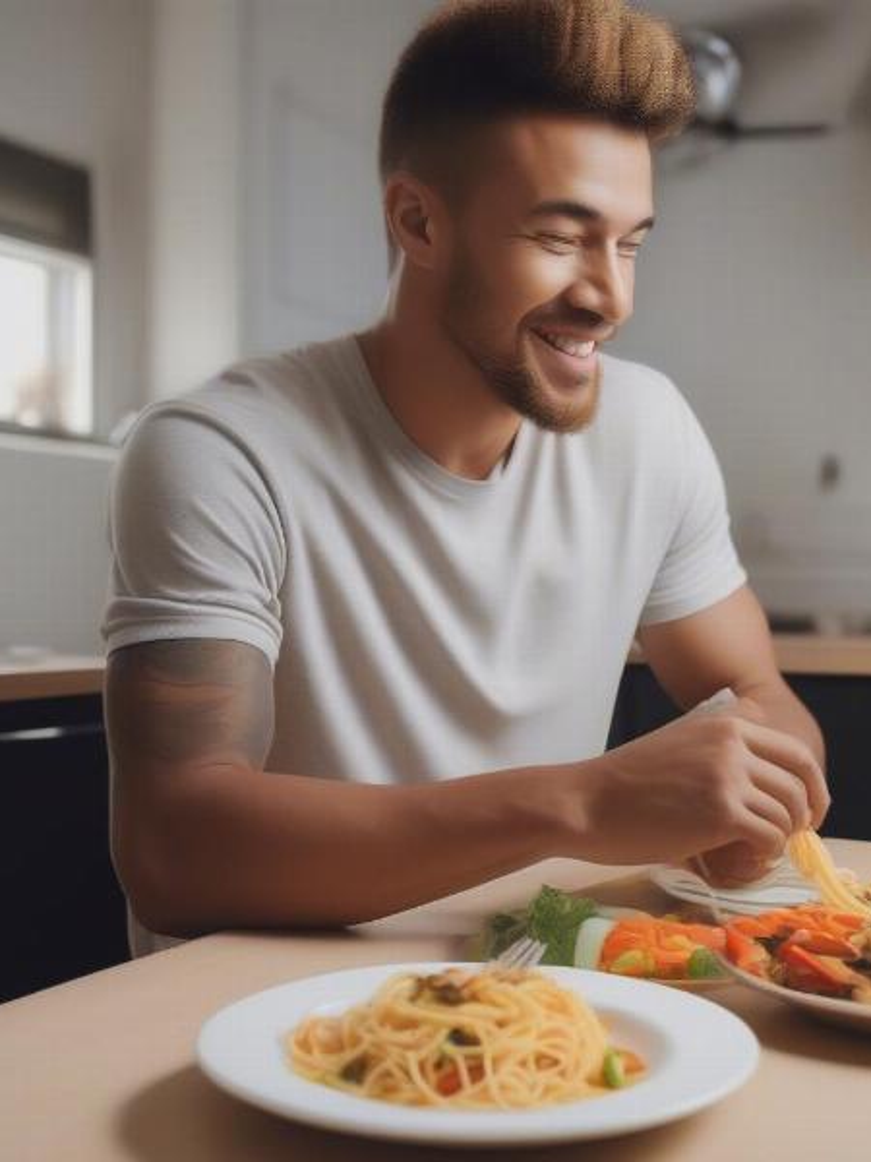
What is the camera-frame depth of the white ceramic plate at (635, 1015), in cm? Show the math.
Opposite edges: (196, 1040), (759, 1065)
Physical size across the line of sight ≈ 24.0 cm
Size in pixels = √((759 - 196)² + (1065 - 1040)²) = 564 px
Focal length ≈ 1380 px
Depth = focal length · physical size / size in pixels = 1380 · 24.0 / 564 = 58.7 cm
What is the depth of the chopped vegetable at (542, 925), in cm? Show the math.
Opposite edges: (490, 917), (592, 917)
Physical size across the line of sight ≈ 6.3 cm
Size in pixels = 592 - 490 = 102 px
Depth = focal length · physical size / size in pixels = 1380 · 6.3 / 102 = 85.2 cm
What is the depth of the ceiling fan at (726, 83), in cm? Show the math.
Opposite edges: (685, 31), (815, 138)
Physical size across the line of sight ≈ 42.9 cm
Size in pixels = √((815 - 685)² + (138 - 31)²) = 168 px
Depth = focal length · physical size / size in pixels = 1380 · 42.9 / 168 = 352.4 cm
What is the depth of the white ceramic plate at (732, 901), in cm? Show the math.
Opposite edges: (664, 892), (812, 887)
Physical size across the line of sight ≈ 10.8 cm
Size in pixels = √((812 - 664)² + (892 - 887)²) = 148 px
Depth = focal length · physical size / size in pixels = 1380 · 10.8 / 148 = 100.7 cm
